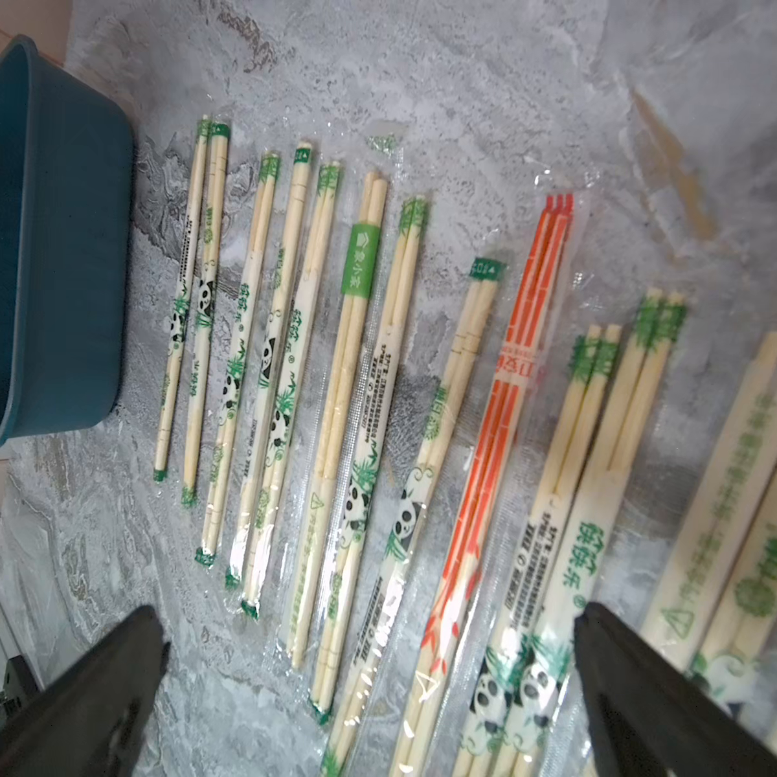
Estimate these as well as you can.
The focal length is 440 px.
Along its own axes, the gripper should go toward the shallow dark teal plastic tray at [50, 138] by 19.2cm to the left and 9.4cm up.
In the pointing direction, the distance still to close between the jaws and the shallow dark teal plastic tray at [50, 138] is 22.2cm.
